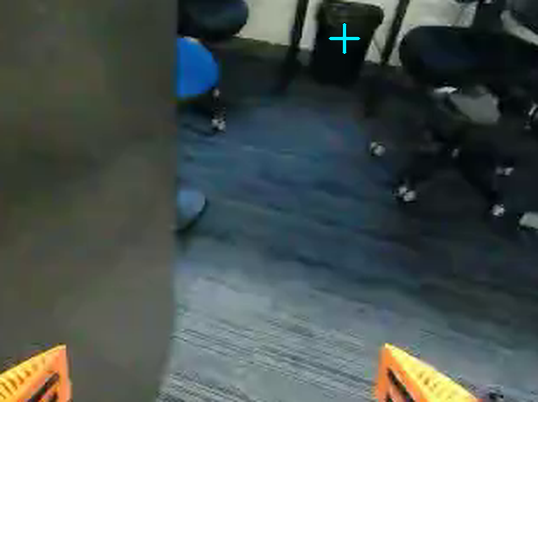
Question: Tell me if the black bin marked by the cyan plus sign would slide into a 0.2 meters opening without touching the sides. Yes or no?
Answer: no

